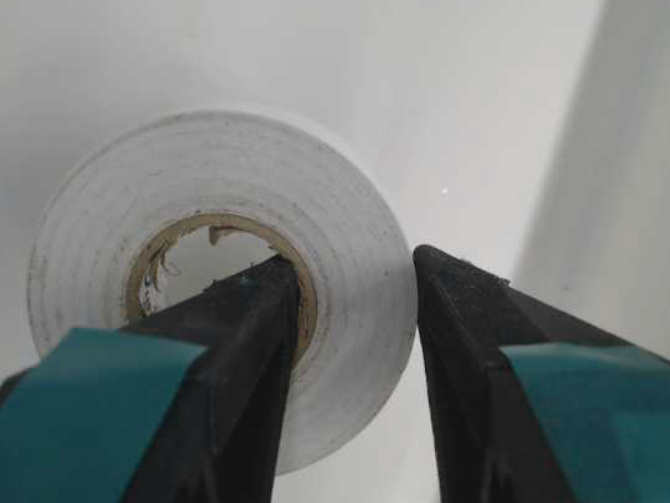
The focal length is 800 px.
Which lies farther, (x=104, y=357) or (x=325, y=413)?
(x=325, y=413)

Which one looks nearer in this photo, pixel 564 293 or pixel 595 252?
pixel 564 293

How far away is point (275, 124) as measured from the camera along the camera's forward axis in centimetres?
12.0

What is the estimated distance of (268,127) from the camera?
12.1 cm

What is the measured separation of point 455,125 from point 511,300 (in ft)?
0.322

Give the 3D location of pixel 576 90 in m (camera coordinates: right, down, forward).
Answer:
(0.059, -0.039, 0.191)

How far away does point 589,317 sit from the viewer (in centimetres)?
12.3

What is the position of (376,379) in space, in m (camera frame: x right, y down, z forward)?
(0.007, 0.021, 0.133)

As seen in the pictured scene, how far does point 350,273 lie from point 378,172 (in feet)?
0.236

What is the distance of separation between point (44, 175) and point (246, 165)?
0.096 m

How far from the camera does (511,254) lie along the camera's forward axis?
19.7cm

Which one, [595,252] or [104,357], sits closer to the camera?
[104,357]

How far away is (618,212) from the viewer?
0.627 feet

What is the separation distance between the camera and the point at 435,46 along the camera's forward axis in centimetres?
19.1

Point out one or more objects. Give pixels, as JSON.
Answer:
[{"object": "white tape roll", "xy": [223, 262]}]

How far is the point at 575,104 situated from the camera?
0.192m

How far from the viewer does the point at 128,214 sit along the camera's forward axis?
12.4cm
